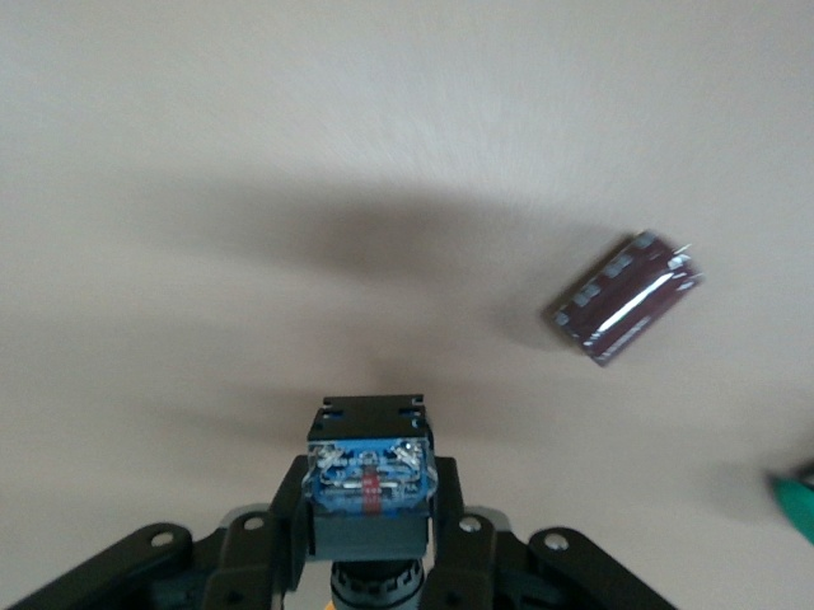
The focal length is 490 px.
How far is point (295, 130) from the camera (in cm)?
19.7
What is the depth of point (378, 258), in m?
0.21
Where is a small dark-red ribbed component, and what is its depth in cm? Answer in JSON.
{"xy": [625, 296], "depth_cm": 18.9}
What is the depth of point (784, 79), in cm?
19.1
